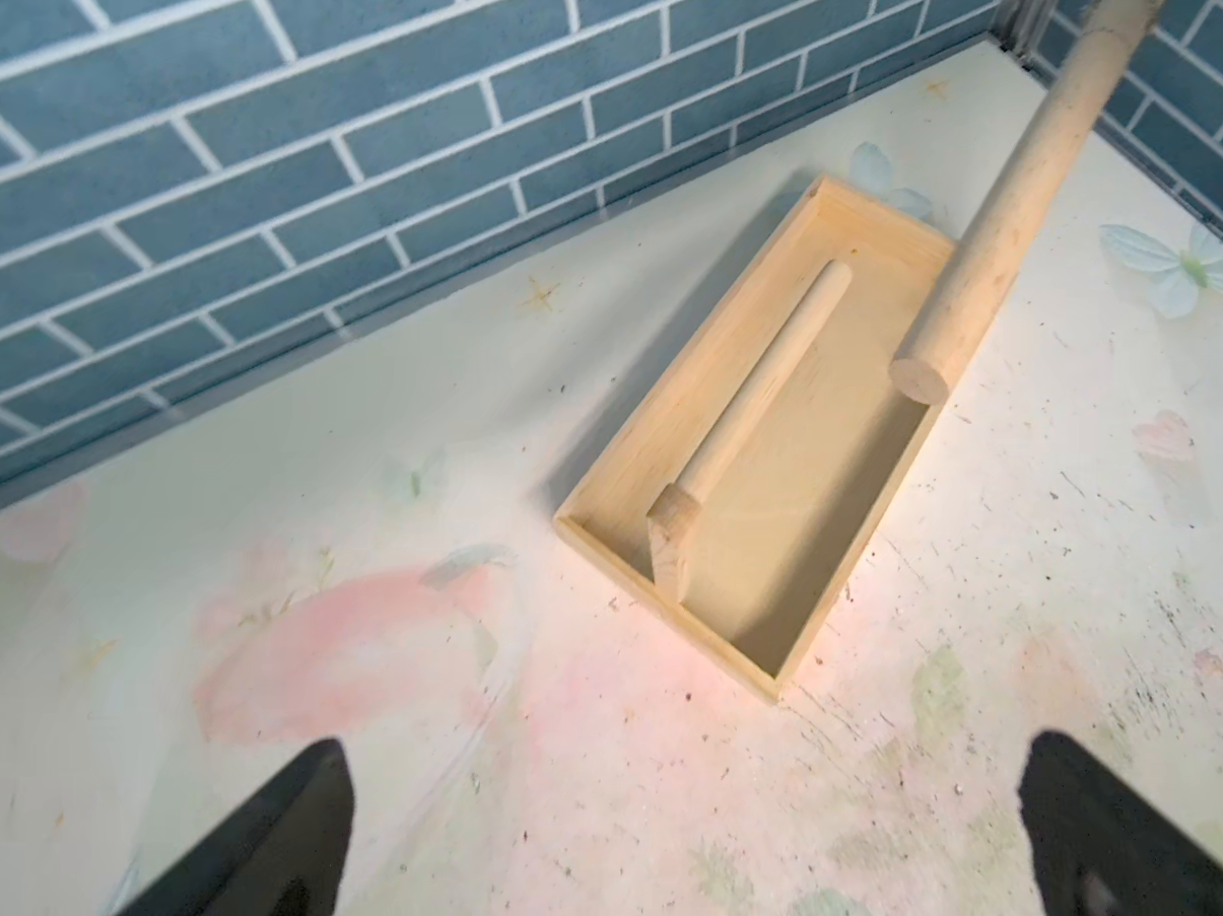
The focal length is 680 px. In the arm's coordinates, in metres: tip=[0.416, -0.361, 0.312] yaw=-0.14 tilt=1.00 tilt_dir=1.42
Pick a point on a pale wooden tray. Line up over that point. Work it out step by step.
Pale wooden tray: pixel (793, 510)
Spot straight below the gripper: (682, 778)
Error right in the picture ≈ 0.067 m
Error up in the picture ≈ 0.132 m
Picture right, in the arm's axes = (cos(yaw), sin(yaw)) = (cos(-0.14), sin(-0.14)) = (0.990, -0.140)
Picture up, in the arm's axes = (-sin(yaw), cos(yaw)) = (0.140, 0.990)
Move = error right · picture right + error up · picture up = 0.067 · (0.990, -0.140) + 0.132 · (0.140, 0.990) = (0.085, 0.121) m
Target = tip + move = (0.416, -0.361) + (0.085, 0.121) = (0.501, -0.240) m
Length of the move = √(0.085² + 0.121²) = 0.148 m
Already lined up (within 0.02 m)? 0.148 ≥ 0.02, so no
